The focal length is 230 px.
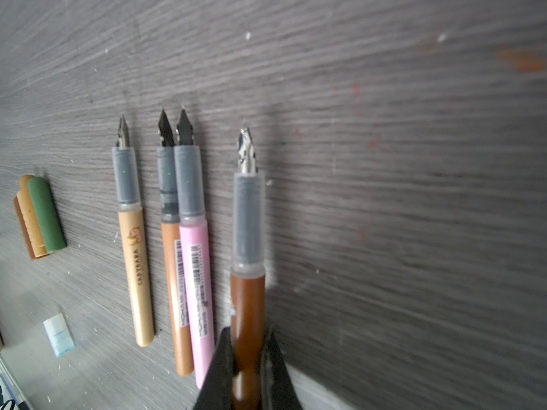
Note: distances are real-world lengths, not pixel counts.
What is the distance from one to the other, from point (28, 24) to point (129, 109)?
0.122 metres

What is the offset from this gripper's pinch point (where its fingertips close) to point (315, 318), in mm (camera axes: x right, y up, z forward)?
(27, 13, -7)

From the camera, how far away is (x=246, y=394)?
7.5 centimetres

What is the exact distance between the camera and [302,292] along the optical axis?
3.39 inches

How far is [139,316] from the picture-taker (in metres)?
0.123

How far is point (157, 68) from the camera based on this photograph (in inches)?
3.78

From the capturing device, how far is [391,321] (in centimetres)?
7.4

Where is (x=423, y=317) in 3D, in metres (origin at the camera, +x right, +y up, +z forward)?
(0.042, -0.030, 0.070)

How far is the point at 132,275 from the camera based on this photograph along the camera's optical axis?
11.7 cm

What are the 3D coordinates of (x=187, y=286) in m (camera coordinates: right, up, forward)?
(-0.038, -0.034, 0.097)

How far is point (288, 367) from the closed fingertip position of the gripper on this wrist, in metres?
0.021

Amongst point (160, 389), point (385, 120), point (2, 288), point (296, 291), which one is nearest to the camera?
point (385, 120)

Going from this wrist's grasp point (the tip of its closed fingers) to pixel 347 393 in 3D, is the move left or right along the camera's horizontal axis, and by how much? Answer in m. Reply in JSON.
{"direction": "right", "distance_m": 0.038}

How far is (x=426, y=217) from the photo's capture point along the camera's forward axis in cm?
6.6

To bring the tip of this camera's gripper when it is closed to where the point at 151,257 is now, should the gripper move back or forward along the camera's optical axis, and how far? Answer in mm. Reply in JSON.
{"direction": "forward", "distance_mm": 30}

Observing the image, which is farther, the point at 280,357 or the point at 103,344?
the point at 103,344

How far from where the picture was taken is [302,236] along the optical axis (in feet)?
0.269

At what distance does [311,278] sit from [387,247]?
0.087ft

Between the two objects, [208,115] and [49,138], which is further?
[49,138]

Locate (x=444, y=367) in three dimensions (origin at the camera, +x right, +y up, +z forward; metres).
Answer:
(0.048, -0.043, 0.071)

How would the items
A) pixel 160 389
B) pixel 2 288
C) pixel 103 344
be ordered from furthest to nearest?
1. pixel 2 288
2. pixel 103 344
3. pixel 160 389

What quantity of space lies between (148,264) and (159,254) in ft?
0.045

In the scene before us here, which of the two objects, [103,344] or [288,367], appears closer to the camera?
[288,367]

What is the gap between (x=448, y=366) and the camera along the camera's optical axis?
70mm

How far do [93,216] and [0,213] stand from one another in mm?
247

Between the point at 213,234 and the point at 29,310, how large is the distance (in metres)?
0.361

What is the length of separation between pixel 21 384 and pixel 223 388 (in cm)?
66.1
